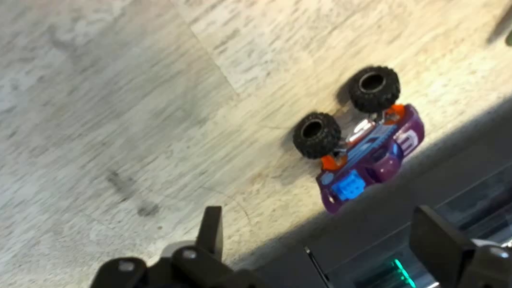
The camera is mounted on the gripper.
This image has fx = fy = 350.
Q1. Camera distance of the black wheel at (316, 137) (centimeters)? Answer in JSON.
A1. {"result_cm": 20.7}

Q2. How far is it from the black wheel at (316, 137) over to the toy car at (363, 156) (centimeters)? Answer in JSON.
A2. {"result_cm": 2.9}

Q3. gripper aperture needed for the black wheel at (316, 137) (centimeters)? Answer in JSON.
A3. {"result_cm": 2.8}

